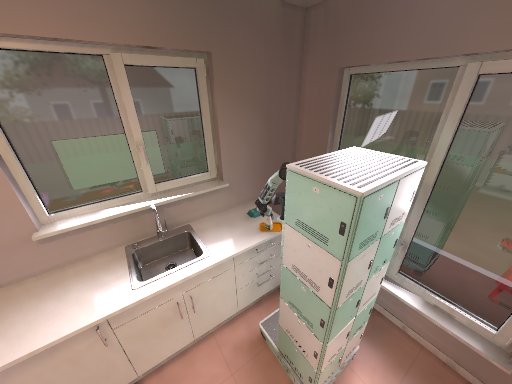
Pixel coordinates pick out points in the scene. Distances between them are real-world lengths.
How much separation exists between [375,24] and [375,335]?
2.567m

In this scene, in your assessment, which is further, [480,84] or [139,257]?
[480,84]

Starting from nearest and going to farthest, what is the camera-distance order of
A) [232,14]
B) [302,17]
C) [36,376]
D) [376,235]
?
1. [376,235]
2. [36,376]
3. [232,14]
4. [302,17]

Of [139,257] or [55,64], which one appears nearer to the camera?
[139,257]

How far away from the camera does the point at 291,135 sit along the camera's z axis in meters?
2.312

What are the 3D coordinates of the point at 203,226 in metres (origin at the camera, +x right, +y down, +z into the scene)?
(-0.488, 0.320, 1.894)

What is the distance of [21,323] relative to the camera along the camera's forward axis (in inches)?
43.98

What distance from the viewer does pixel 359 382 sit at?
1.577 m

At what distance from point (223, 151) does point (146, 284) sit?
120.3 cm

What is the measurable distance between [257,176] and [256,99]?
0.771 meters

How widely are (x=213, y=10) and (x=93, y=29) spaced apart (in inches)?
30.67

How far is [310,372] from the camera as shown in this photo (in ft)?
4.251

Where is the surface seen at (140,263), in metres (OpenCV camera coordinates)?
(-0.946, 0.586, 1.670)

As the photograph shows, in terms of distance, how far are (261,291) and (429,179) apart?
5.663 feet

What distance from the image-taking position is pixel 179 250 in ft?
6.060

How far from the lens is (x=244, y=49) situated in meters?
1.671

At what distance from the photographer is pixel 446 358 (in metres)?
1.662

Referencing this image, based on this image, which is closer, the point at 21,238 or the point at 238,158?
the point at 21,238

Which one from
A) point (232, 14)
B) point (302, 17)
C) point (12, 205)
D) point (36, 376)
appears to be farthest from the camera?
point (302, 17)

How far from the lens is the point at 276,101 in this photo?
2032mm

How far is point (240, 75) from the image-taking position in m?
1.729

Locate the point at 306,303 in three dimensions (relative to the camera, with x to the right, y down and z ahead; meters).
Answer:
(0.279, 0.616, 1.126)

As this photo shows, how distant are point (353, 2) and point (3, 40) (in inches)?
86.18
